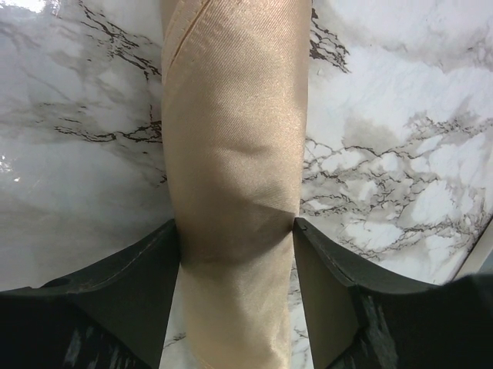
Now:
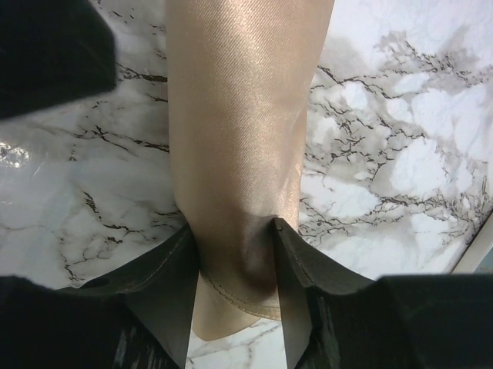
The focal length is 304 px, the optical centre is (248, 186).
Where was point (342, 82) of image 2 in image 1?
[380, 155]
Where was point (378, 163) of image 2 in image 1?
[403, 205]
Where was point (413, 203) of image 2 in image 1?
[427, 228]
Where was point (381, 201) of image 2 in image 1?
[404, 231]
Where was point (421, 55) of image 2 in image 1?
[437, 123]
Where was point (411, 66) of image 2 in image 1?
[429, 132]
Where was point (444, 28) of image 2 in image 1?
[454, 101]
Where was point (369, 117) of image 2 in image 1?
[398, 174]
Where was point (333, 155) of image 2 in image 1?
[371, 206]
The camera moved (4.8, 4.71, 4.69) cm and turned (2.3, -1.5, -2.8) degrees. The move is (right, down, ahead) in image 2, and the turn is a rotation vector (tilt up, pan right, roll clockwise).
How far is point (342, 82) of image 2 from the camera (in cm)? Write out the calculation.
In image 1: (380, 155)
Lens distortion: small
Corrected for the turn = (380, 155) rotated by (-2.3, 1.5, 2.8) degrees = (390, 174)
Parallax in y = 174 − 82 = 92 px
Pixels from centre = 174 − 186 = -12 px
Depth = (focal length × move down − pixels from centre × move ahead) ÷ parallax = (304 × 4.71 − (-12) × 4.69) ÷ 92 = (1431.84 − (-56.28)) ÷ 92 = 1488.12 ÷ 92 = 16.2 cm
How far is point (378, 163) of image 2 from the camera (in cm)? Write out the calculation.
In image 1: (403, 205)
Lens distortion: small
Corrected for the turn = (403, 205) rotated by (-2.3, 1.5, 2.8) degrees = (412, 226)
Parallax in y = 226 − 163 = 63 px
Pixels from centre = 226 − 186 = 40 px
Depth = (focal length × move down − pixels from centre × move ahead) ÷ parallax = (304 × 4.71 − 40 × 4.69) ÷ 63 = (1431.84 − 187.6) ÷ 63 = 1244.24 ÷ 63 = 19.7 cm
